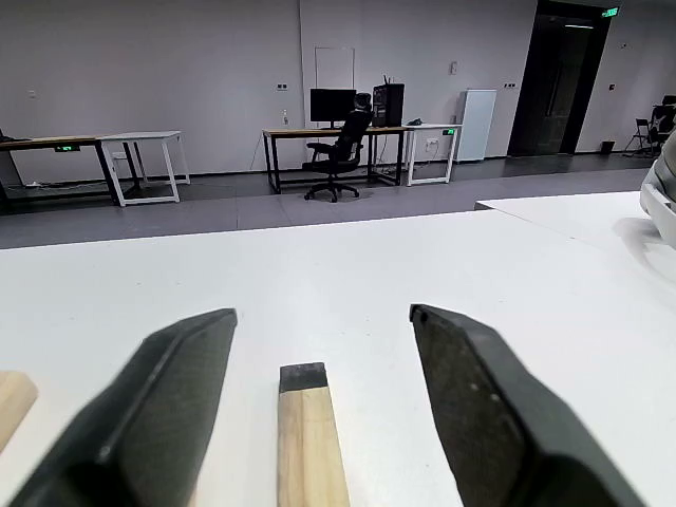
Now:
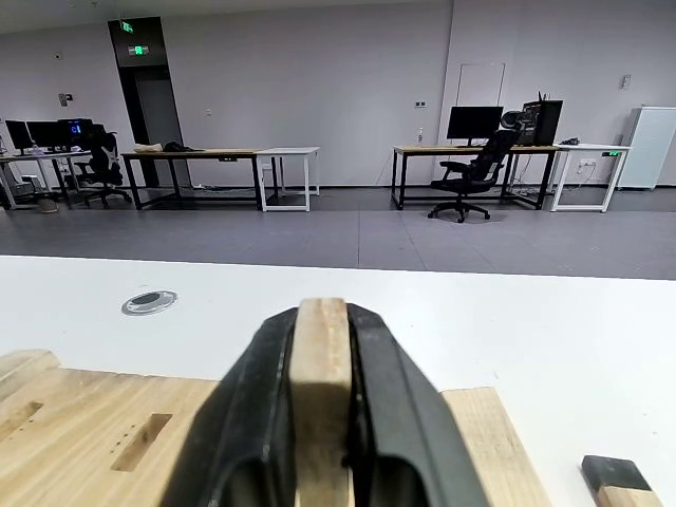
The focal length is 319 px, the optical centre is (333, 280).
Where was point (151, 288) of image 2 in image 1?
out of view
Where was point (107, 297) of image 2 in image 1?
out of view
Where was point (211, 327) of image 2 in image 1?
out of view
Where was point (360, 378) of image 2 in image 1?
on the gripper
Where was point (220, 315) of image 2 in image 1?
out of view
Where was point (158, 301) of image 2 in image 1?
out of view
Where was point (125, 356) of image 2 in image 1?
out of view
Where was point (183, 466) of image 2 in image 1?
on the gripper
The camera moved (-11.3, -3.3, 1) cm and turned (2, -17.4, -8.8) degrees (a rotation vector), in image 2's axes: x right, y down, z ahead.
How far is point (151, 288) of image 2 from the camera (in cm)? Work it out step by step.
Match in image 1: out of view, so can't triangulate
Estimated depth: about 33.9 cm
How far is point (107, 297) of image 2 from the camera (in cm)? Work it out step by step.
Match in image 1: out of view, so can't triangulate
Estimated depth: about 32.6 cm
